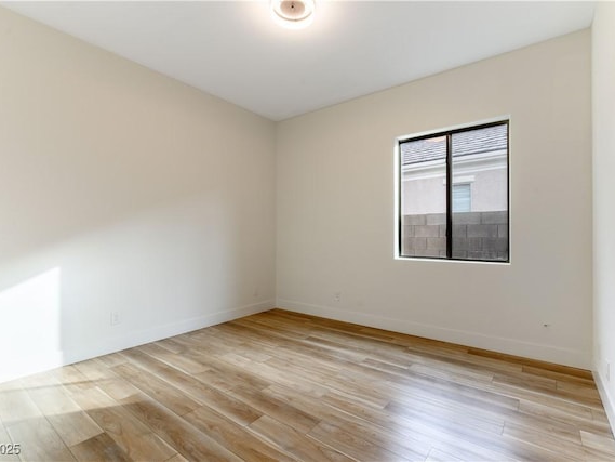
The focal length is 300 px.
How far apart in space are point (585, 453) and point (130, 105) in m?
4.24

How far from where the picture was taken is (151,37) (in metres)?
2.65

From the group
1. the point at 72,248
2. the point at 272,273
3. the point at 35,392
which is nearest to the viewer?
the point at 35,392

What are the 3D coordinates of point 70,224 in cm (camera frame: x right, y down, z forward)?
(-207, -6, 263)

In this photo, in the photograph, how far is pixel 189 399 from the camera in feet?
6.72

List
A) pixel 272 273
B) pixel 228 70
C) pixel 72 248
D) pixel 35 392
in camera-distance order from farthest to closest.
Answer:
pixel 272 273 > pixel 228 70 > pixel 72 248 > pixel 35 392

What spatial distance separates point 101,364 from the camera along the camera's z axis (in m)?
2.61

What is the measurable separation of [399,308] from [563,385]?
4.92ft

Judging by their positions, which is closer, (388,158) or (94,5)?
(94,5)

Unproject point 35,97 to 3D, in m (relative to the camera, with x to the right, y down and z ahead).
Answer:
(-2.21, -1.08, 2.44)

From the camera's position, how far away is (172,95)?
335 centimetres

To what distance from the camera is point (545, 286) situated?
2.66 metres

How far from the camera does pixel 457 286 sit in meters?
3.10

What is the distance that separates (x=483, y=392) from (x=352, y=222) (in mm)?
2219

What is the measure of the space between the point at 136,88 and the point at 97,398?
2.80 metres

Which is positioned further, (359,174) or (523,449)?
(359,174)

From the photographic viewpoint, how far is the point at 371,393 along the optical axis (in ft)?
7.04

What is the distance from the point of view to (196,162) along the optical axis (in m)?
3.58

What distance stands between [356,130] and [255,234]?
1959mm

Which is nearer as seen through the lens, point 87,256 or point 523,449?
point 523,449

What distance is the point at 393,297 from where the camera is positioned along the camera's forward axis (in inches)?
138

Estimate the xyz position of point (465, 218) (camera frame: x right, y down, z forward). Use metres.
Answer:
(1.67, -0.14, 3.23)

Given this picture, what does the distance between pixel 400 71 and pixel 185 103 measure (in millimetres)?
2404
